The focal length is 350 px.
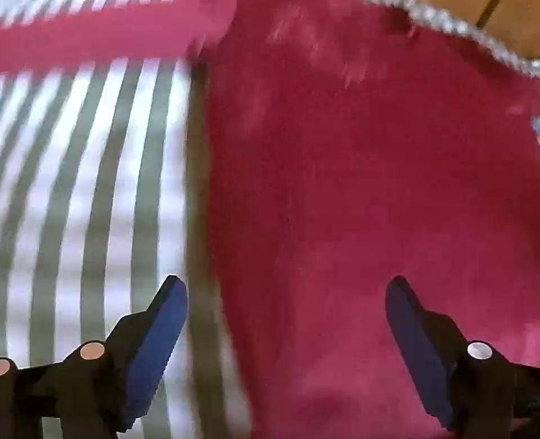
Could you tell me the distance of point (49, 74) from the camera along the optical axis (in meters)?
0.232

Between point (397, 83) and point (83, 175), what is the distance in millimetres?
304

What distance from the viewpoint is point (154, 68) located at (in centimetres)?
26.0

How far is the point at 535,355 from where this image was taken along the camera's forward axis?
192 mm

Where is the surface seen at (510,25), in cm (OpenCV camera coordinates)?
(56.6, -45.1, 57.7)

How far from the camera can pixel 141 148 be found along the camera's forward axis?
0.215 metres

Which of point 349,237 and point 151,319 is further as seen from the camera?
point 349,237

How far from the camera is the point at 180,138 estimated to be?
22.8cm

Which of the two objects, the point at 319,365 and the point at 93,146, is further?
the point at 93,146

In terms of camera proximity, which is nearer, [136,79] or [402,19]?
[136,79]

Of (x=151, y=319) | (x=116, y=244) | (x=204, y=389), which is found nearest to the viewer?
(x=151, y=319)

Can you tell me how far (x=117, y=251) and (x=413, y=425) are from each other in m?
0.186

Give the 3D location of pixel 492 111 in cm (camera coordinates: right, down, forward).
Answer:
(26.9, -12.8, 34.3)

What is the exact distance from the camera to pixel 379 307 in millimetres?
189

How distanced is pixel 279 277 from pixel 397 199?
0.111 m

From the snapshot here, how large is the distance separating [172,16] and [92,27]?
0.086 m

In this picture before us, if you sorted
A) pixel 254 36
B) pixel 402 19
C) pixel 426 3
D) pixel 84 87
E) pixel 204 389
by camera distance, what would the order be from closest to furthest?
1. pixel 204 389
2. pixel 84 87
3. pixel 254 36
4. pixel 402 19
5. pixel 426 3

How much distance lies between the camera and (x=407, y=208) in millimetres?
235

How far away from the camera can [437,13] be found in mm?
508

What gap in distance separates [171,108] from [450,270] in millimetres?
231

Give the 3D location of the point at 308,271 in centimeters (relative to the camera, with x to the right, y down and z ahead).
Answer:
(2.1, 2.9, 19.1)

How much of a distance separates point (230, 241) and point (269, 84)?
0.151m

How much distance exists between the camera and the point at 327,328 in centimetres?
17.6
